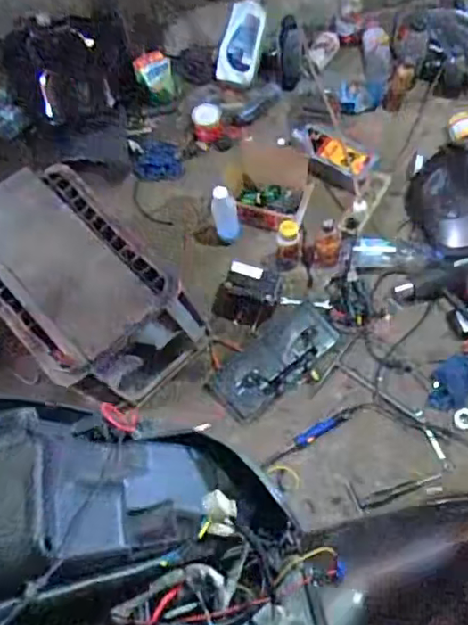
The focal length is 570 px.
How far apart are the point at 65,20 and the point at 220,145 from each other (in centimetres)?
47.4

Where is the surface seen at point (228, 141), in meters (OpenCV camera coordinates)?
(-0.008, -0.445, 1.478)

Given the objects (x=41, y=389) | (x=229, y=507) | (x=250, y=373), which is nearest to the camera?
(x=229, y=507)

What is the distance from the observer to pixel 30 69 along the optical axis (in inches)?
59.42

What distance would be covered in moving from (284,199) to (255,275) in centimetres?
20.9

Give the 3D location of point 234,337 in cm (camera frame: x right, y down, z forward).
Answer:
(0.5, 5.4, 127.4)

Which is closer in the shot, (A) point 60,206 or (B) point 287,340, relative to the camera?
(A) point 60,206

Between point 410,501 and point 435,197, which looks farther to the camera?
point 435,197

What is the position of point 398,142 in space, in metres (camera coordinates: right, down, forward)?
(0.456, -0.473, 1.517)

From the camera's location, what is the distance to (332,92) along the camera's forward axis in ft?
4.848

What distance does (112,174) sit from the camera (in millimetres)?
1472

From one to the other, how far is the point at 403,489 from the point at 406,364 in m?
0.269

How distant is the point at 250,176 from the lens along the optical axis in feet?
4.848

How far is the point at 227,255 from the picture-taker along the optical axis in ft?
4.484

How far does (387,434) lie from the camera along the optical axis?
1.166m

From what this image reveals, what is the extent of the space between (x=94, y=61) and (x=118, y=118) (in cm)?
15.5

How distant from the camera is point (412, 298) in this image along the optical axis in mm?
1249

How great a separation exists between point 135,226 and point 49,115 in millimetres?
405

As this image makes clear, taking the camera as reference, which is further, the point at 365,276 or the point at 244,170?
the point at 244,170

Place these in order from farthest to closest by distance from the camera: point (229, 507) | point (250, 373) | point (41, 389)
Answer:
point (41, 389), point (250, 373), point (229, 507)

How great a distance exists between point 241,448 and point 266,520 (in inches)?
25.88

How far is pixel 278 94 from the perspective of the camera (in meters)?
1.509

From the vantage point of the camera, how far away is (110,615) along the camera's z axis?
1.600 ft
